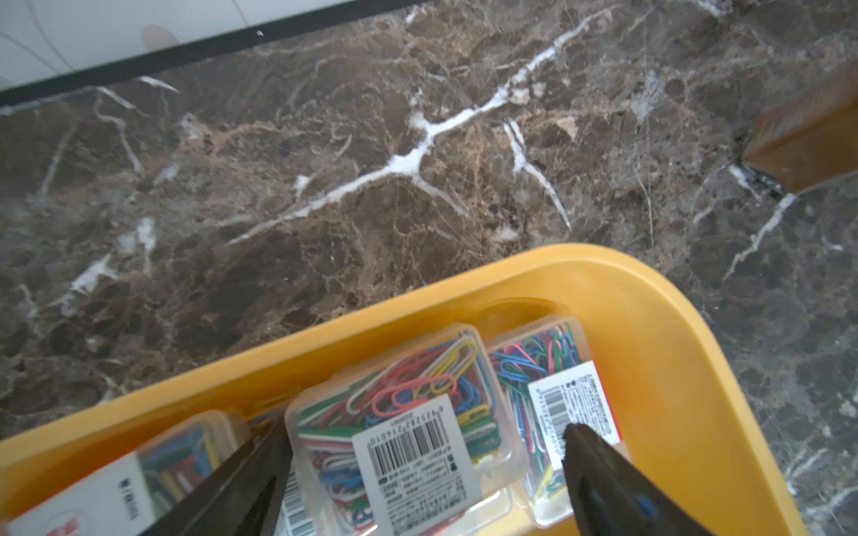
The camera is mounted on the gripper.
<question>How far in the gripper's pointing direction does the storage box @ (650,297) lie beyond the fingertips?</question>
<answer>approx. 24 mm</answer>
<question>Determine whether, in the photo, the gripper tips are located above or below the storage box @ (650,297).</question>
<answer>below</answer>
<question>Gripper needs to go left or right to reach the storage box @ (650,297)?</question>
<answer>right</answer>
